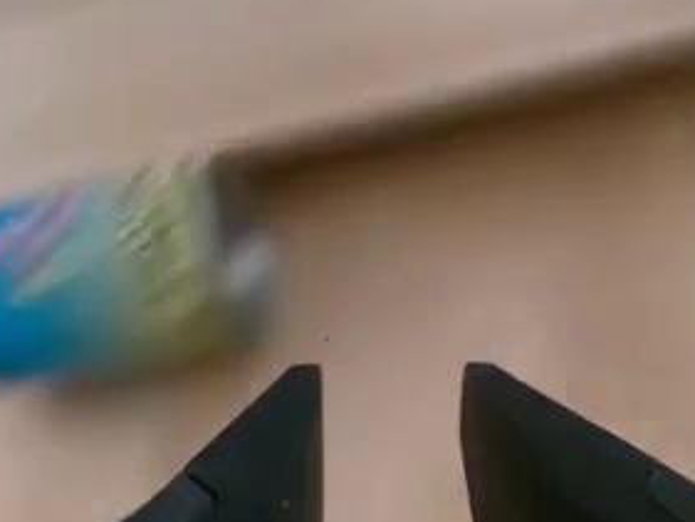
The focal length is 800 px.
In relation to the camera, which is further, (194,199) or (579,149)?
(579,149)

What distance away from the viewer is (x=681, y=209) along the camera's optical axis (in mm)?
276

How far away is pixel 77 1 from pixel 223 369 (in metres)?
0.169

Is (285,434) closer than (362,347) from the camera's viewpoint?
Yes

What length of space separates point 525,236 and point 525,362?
0.047 m

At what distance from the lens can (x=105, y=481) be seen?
0.937 feet

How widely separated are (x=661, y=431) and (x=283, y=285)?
139mm

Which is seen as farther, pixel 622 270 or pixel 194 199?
pixel 622 270

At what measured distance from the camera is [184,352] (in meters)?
0.266

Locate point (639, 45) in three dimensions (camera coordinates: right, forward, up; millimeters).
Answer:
(93, 259, 68)

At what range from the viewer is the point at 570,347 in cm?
26.5

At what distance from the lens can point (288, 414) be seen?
3.38 inches

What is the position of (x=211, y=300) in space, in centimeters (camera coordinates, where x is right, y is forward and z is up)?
(-4.2, 24.8, -1.2)

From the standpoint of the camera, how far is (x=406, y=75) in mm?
276

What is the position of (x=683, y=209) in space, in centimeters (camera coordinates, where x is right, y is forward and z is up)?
(11.4, 27.6, 1.8)

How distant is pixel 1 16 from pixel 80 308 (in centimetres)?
16.6

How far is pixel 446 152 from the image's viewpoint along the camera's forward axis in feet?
1.020

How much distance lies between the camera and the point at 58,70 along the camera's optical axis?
32.2 cm

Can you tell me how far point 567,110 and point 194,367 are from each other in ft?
0.555

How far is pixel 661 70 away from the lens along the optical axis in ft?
0.994

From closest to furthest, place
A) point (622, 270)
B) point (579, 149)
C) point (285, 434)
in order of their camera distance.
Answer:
point (285, 434)
point (622, 270)
point (579, 149)

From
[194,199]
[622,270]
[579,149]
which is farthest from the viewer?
[579,149]

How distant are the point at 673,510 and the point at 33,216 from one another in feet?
0.784
